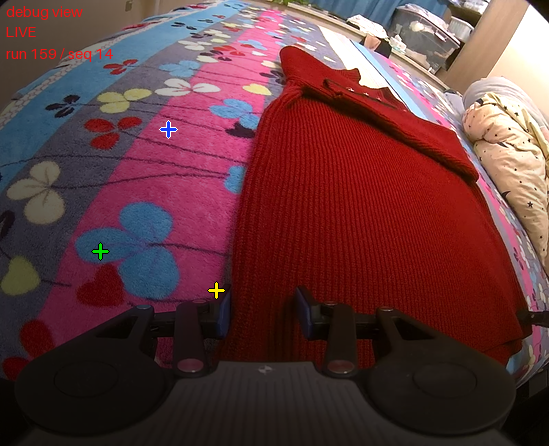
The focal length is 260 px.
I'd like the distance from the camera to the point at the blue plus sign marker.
9.1 inches
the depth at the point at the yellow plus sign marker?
6.5 inches
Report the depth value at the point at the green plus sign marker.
5.8 inches
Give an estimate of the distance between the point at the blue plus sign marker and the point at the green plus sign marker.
5.7 inches
